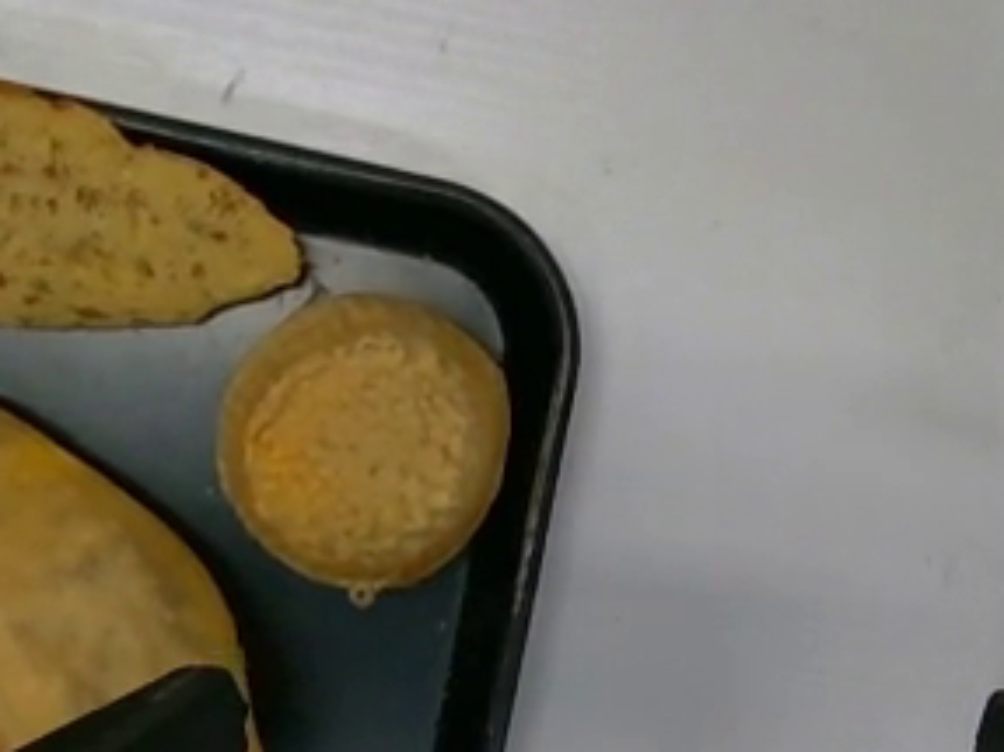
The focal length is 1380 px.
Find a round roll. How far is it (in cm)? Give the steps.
Position in the image: (365, 435)
Edges: (296, 572), (429, 306)
Size in pixels = sqrt((429 - 296)^2 + (572 - 306)^2) = 297 px
Actual size ≈ 6.6 cm
Depth = focal length * actual size / size in pixels = 1380 * 6.6 / 297 = 30.7 cm
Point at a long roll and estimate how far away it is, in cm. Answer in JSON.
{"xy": [29, 578], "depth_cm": 28.9}
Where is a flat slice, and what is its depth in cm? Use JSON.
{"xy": [29, 211], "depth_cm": 28.9}
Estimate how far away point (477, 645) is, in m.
0.340
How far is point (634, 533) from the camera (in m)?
0.354
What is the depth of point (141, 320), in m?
0.316
